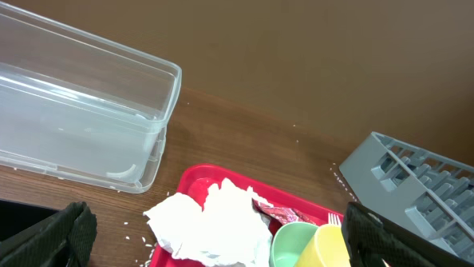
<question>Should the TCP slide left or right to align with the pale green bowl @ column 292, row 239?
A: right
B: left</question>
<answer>A</answer>
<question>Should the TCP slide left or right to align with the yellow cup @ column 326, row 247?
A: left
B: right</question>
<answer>B</answer>
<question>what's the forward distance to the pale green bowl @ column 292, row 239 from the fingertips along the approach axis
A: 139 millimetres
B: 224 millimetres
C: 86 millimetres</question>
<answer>A</answer>
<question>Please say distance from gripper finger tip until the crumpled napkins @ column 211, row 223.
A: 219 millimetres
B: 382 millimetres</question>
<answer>A</answer>
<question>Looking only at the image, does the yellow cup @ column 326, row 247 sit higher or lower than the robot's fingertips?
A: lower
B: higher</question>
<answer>A</answer>
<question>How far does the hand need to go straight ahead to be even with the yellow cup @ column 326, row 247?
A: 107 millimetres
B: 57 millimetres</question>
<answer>A</answer>
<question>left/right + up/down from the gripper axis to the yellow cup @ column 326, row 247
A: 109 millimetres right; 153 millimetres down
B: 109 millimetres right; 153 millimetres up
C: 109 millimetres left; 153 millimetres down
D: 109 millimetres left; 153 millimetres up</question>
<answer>A</answer>
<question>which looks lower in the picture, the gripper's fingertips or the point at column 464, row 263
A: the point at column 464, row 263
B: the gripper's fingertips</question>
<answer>A</answer>
